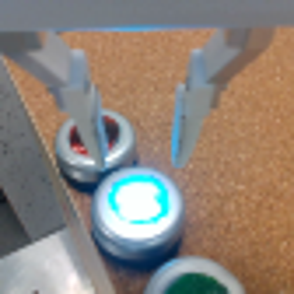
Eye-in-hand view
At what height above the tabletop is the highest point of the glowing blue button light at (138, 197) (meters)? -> 0.044 meters.
